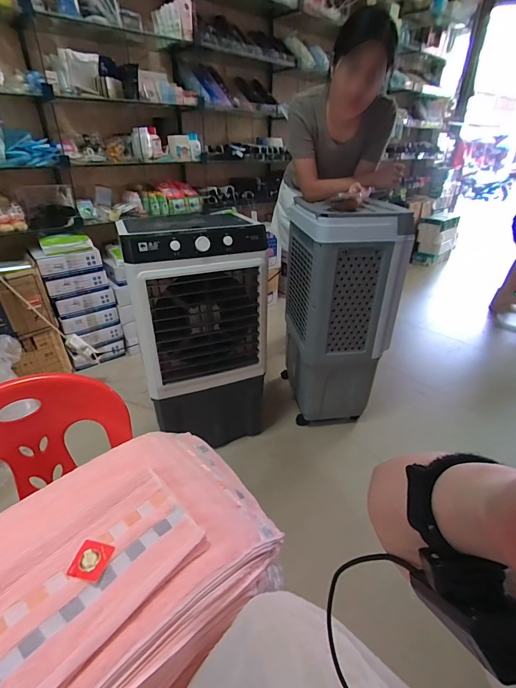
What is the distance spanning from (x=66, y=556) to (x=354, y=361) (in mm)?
1061

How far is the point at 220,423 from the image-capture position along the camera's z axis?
1290 millimetres

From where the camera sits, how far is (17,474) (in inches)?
26.49

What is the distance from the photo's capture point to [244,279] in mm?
1083

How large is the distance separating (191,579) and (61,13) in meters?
1.983

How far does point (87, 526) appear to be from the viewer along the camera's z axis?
53.4 centimetres

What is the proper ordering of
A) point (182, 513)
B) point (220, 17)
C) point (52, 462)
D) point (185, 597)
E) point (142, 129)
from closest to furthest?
point (185, 597) → point (182, 513) → point (52, 462) → point (142, 129) → point (220, 17)

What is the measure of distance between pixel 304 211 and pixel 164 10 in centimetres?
129.5

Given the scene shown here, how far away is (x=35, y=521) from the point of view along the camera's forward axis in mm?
542

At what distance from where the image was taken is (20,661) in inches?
16.31

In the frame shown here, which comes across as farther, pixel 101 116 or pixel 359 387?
pixel 101 116

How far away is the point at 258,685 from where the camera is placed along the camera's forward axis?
1.418 feet

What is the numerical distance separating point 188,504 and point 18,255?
170.7 centimetres

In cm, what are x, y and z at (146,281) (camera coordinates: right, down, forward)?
(-30.5, -17.2, 93.6)

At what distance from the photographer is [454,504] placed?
175 mm

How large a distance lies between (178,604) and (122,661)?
8.6 cm

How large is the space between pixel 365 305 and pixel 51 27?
1.767m

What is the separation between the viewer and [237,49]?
181.7 centimetres

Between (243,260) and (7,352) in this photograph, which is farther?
(7,352)

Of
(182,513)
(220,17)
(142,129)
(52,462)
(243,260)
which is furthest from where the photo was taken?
(220,17)

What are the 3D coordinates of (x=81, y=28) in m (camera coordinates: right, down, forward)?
(-0.773, -1.385, 1.494)

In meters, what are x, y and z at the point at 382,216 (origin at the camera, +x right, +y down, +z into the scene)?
(0.379, -0.389, 1.035)
